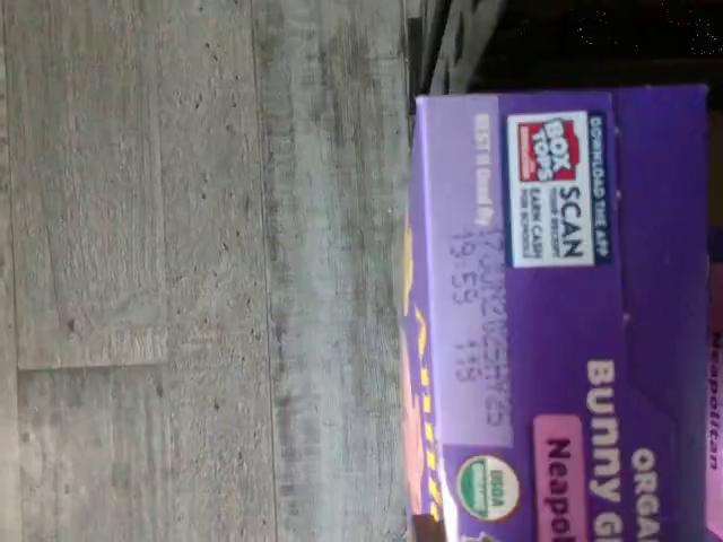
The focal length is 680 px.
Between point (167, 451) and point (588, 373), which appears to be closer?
point (588, 373)

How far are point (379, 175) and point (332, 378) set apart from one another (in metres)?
0.119

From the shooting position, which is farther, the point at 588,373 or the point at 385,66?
the point at 385,66

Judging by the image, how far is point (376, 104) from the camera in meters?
0.390

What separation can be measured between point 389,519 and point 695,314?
30.3 cm

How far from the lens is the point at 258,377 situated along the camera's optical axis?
38.5cm

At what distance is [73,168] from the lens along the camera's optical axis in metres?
0.387

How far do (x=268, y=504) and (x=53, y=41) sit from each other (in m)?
0.288

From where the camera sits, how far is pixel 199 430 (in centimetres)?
38.3

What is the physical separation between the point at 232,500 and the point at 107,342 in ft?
0.370

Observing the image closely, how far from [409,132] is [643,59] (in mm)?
153

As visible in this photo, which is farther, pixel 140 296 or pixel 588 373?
pixel 140 296

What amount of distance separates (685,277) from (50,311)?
0.358m

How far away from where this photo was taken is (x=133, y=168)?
15.24 inches

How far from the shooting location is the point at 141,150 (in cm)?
38.7

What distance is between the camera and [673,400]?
11.3cm

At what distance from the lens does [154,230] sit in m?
0.386

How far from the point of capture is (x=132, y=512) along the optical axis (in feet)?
1.253

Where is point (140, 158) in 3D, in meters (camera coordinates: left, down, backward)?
(0.131, -0.071, -0.387)

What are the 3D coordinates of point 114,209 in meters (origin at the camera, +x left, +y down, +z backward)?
(0.145, -0.042, -0.387)

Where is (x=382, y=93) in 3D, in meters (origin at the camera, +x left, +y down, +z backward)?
(-0.006, -0.109, -0.390)
